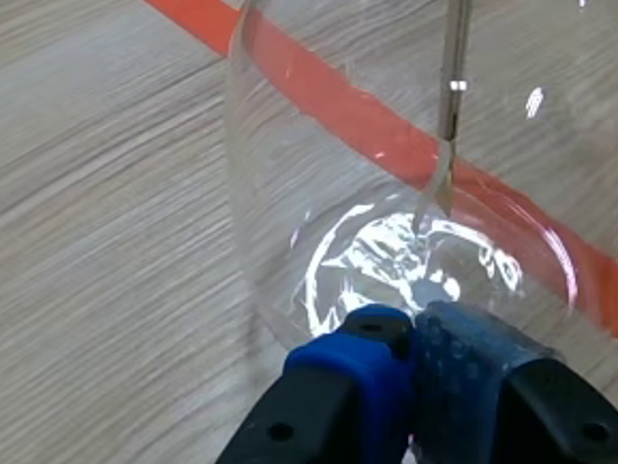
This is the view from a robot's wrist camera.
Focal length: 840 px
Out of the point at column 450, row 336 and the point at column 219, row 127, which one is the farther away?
The point at column 219, row 127.
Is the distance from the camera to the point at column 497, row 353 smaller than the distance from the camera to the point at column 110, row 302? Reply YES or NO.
YES.
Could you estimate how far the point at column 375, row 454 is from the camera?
Somewhere near 0.111 meters.
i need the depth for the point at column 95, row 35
It's roughly 0.303 meters from the lens.
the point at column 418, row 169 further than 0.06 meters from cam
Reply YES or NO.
YES.
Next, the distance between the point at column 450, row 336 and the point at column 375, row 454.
Best guess: 0.019 meters.
